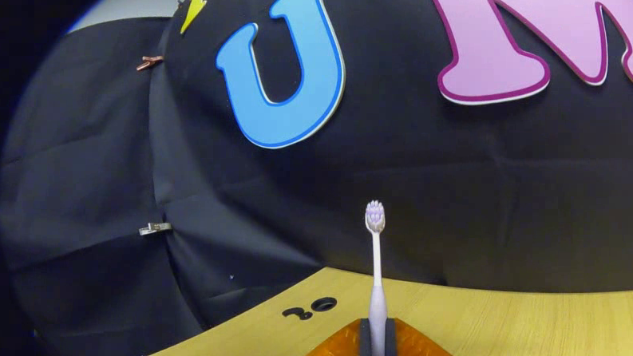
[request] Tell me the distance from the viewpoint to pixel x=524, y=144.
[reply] 8.2 in
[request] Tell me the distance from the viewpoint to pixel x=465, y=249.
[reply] 12.2 in
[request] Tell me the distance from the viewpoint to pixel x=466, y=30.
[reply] 7.8 in
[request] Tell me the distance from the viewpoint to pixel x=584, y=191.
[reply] 6.5 in
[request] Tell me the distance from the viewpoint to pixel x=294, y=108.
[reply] 16.1 in
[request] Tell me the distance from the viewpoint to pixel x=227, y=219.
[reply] 26.5 in
